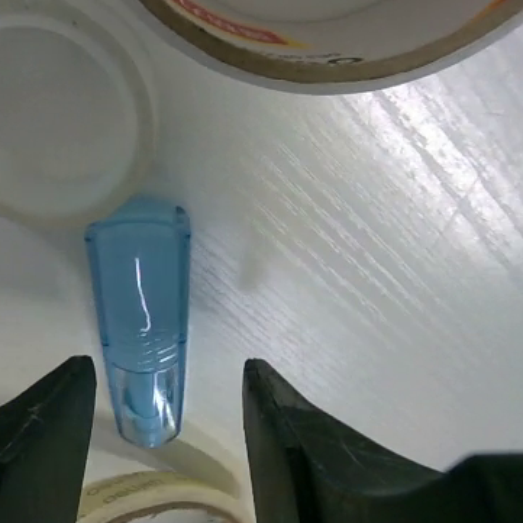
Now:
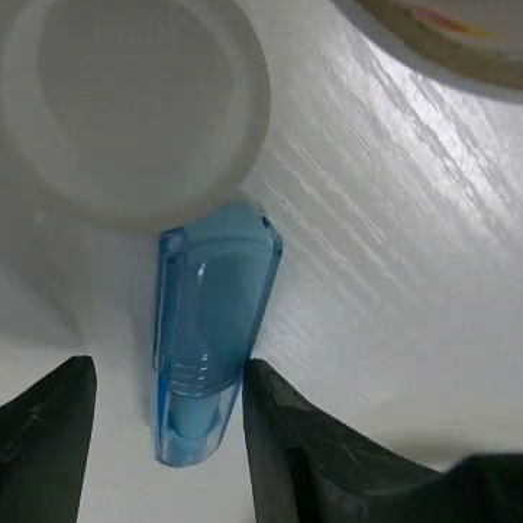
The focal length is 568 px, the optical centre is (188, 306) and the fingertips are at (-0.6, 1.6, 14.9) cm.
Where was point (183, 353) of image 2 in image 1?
[122, 329]
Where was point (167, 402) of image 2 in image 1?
[118, 378]
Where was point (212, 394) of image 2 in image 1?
[158, 371]
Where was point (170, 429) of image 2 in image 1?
[125, 406]
